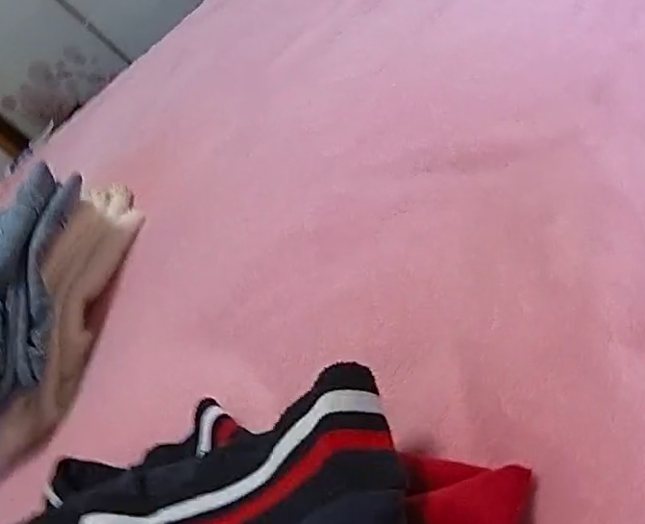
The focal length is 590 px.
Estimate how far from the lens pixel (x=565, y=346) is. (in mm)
Approx. 186 millimeters.

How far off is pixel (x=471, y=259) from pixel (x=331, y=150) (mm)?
Approx. 166 millimeters.

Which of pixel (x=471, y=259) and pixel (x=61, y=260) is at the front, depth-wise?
Pixel (x=471, y=259).

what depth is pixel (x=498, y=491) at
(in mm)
Approx. 160 millimeters.

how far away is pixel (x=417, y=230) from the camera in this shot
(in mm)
Approx. 275 millimeters.

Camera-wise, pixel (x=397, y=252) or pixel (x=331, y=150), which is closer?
Pixel (x=397, y=252).

